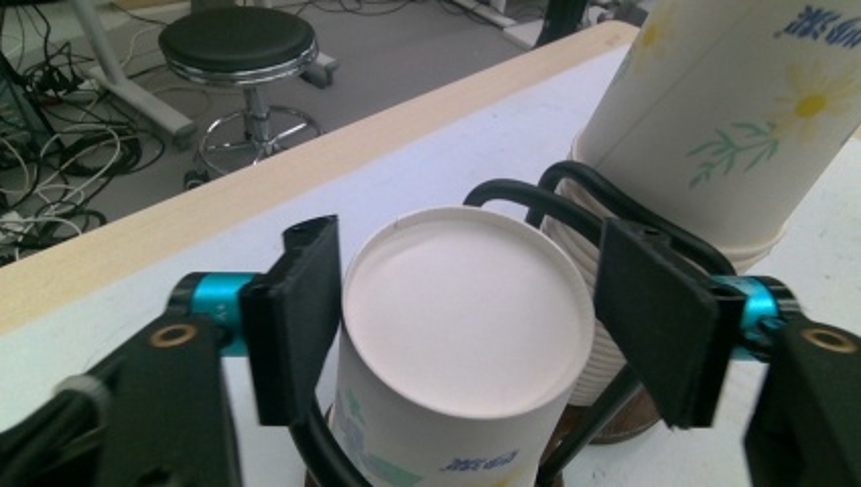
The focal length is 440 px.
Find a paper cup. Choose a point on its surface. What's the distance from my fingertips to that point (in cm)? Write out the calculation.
Where the fingertips would meet: at (468, 272), depth ≈ 11.4 cm
Paper cup: at (468, 333), depth ≈ 8.3 cm
Forward = object depth − fingertip depth = 8.3 − 11.4 = -3.1 cm
Right of the fingertips ≈ -0.3 cm
Down from the fingertips ≈ 1.0 cm
Distance = √(forward² + right² + down²) = √((-3.1)² + (-0.3)² + 1.0²) = 3.3 cm
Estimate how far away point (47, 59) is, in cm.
142.5
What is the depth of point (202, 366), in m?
0.061
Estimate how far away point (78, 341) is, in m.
0.220
